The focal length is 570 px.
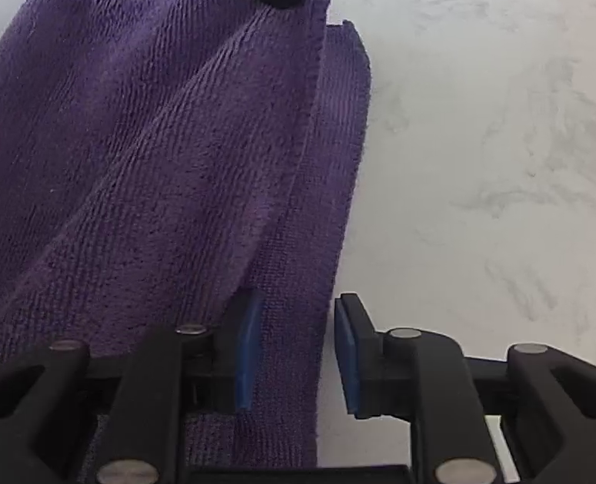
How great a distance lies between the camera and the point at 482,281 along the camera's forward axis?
181 mm

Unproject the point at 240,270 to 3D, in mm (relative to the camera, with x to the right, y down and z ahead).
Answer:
(-16, 8, 159)

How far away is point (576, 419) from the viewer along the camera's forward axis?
2.60 inches

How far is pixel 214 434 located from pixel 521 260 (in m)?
0.114

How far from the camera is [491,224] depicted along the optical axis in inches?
7.44

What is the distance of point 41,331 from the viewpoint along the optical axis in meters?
0.144

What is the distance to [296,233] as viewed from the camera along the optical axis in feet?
0.556

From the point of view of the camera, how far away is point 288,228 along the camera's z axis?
6.64 inches

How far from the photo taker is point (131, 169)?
0.164m

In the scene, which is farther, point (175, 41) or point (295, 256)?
point (175, 41)

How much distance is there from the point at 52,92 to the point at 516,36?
19.4 cm

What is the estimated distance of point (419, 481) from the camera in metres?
0.059

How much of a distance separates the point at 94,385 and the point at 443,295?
121 mm

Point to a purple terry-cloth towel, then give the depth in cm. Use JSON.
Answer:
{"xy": [145, 184], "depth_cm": 16.3}

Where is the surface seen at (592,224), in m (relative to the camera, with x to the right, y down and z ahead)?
(0.108, -0.004, 0.189)

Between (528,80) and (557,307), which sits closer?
(557,307)

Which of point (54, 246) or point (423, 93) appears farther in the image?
point (423, 93)
